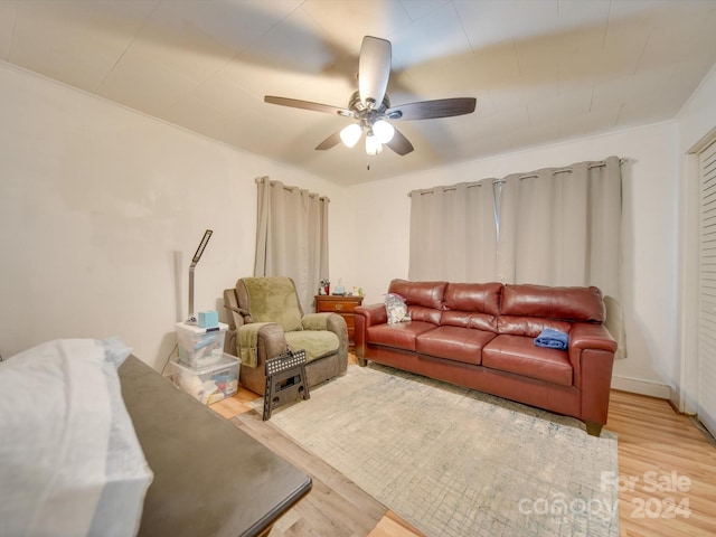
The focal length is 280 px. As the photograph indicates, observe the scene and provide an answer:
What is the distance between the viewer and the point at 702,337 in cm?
216

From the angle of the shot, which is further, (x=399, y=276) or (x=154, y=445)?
(x=399, y=276)

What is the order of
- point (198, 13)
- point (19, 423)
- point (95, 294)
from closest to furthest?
point (19, 423) → point (198, 13) → point (95, 294)

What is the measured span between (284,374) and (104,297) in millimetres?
1627

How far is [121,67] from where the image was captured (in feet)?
6.27

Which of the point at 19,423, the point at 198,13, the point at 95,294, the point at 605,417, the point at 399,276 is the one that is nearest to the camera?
the point at 19,423

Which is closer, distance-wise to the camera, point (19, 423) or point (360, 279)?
point (19, 423)

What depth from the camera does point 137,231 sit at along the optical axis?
96.2 inches

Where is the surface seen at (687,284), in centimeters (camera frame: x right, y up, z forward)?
(270, -13, 226)

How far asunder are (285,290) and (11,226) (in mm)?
2075

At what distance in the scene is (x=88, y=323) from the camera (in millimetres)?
2207

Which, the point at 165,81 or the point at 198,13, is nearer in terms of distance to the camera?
the point at 198,13

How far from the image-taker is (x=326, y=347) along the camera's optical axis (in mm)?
2609

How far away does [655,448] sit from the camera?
180cm

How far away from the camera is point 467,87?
206 centimetres

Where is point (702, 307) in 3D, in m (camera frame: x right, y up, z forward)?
(2.70, -0.30, 2.17)

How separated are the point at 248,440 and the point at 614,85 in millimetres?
3134

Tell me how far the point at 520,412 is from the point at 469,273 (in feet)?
5.36

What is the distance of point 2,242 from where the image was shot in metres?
1.87

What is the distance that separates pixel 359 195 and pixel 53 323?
379 centimetres

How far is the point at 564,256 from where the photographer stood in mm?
2850

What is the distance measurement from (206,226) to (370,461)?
2.64 m

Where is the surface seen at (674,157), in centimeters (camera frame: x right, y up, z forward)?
(285, 100, 249)
